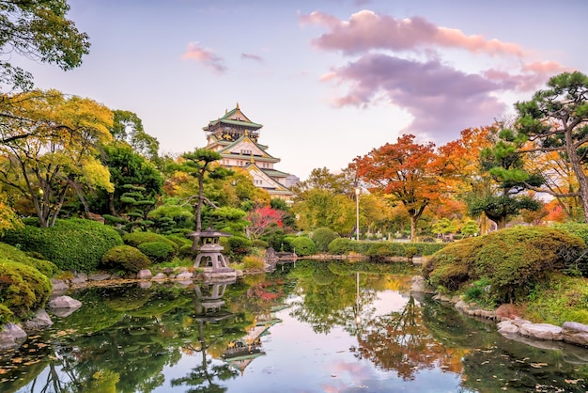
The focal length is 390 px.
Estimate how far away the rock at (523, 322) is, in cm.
752.9
